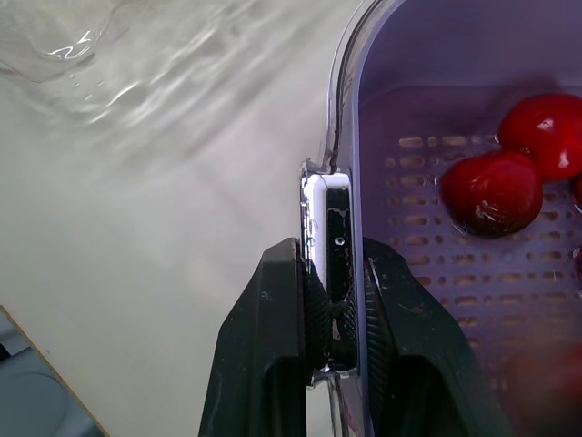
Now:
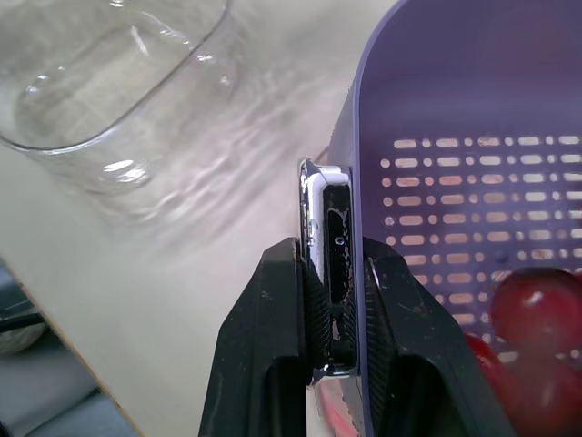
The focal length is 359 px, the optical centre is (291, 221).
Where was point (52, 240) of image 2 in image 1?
out of view
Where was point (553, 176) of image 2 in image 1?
out of view
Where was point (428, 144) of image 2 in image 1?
moved
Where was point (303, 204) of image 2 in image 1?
moved
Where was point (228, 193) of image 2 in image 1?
[213, 86]
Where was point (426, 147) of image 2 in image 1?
moved
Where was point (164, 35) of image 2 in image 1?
out of view
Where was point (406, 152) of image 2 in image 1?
moved
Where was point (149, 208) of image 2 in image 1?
[95, 105]
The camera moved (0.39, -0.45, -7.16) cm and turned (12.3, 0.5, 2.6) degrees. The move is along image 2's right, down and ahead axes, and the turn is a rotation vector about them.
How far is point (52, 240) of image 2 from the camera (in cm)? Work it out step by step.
In image 1: out of view, so can't triangulate
Estimated depth ≈ 22.7 cm
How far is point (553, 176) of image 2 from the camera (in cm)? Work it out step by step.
In image 1: out of view, so can't triangulate
Estimated depth ≈ 14.1 cm
